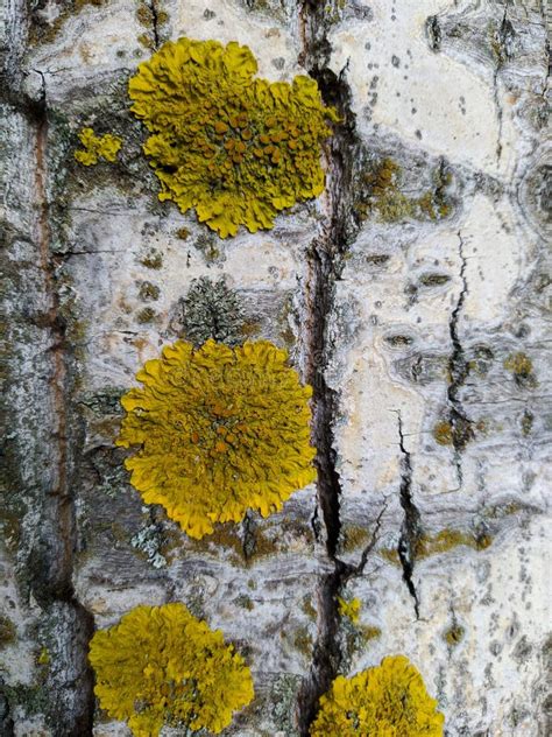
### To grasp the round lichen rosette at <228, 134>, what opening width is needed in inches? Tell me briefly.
Looks like 1.7 inches.

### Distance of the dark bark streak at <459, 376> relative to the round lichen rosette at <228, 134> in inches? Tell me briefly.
Estimated: 2.8 inches.

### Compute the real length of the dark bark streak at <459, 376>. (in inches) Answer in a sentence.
It measures roughly 2.2 inches.

